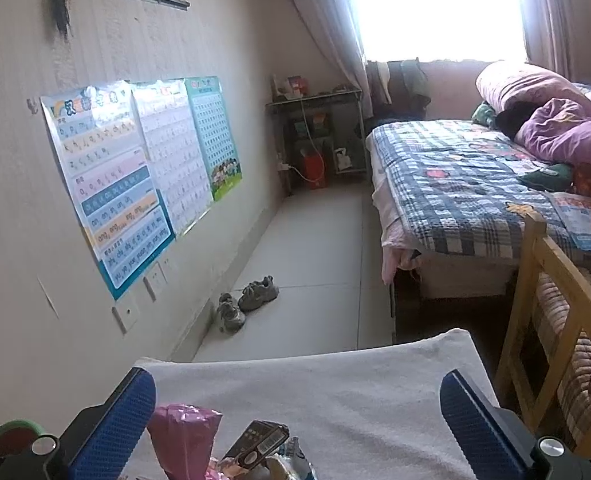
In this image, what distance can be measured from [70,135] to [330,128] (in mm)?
2258

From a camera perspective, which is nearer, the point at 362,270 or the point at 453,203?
the point at 453,203

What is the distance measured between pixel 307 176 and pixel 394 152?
4.258 ft

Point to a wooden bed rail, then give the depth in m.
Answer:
(563, 345), 0.418 m

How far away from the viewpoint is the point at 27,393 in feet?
1.74

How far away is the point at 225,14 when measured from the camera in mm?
1796

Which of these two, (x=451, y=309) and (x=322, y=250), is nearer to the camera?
(x=451, y=309)

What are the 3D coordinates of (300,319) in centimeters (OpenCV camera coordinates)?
(1.8, 29.6, 128.7)

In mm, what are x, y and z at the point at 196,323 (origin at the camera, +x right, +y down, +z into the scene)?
(-375, 313, 1271)

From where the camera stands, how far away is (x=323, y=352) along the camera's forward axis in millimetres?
1100

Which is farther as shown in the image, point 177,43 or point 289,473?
point 177,43

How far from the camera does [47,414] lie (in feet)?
1.85

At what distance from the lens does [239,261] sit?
172.1 cm

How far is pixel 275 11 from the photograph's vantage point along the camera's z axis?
2.46 m

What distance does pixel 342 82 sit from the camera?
2.64 metres

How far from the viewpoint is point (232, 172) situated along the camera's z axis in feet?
5.81

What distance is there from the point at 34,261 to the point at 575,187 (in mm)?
1370

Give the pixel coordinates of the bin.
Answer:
(6, 439)

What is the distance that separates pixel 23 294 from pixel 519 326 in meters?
1.06
